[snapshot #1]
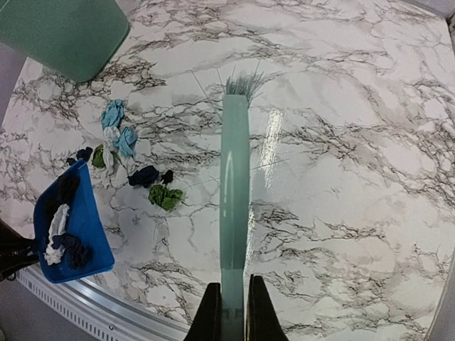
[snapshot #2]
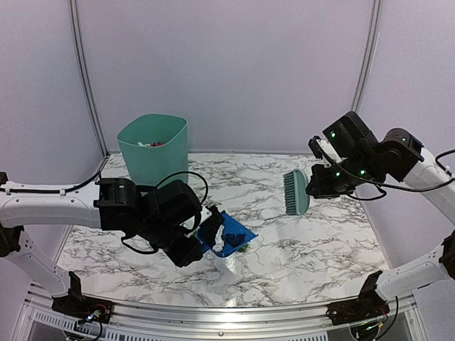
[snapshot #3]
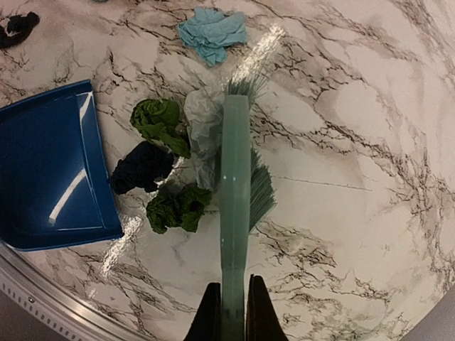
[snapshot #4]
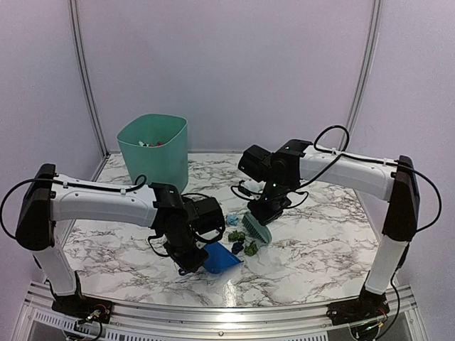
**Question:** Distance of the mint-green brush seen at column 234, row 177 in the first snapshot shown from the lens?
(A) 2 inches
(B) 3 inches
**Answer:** B

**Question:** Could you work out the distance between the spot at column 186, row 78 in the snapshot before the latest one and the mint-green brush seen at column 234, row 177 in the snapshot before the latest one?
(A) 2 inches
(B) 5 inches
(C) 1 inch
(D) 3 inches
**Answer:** B

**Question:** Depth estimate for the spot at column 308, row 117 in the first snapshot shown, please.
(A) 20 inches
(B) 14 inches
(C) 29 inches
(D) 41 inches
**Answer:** B

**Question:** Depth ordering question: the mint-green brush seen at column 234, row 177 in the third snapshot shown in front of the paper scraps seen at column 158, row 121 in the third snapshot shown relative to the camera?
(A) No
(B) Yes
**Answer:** B

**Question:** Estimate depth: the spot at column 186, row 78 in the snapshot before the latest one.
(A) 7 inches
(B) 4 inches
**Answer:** A

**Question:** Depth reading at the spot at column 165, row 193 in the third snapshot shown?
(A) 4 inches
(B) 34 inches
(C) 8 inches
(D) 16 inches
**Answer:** C

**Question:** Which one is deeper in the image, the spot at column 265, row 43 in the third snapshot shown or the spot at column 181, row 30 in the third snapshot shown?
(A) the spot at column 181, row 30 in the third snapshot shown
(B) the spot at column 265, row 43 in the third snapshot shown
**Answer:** B

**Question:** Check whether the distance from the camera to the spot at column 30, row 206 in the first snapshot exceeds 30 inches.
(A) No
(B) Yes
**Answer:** A

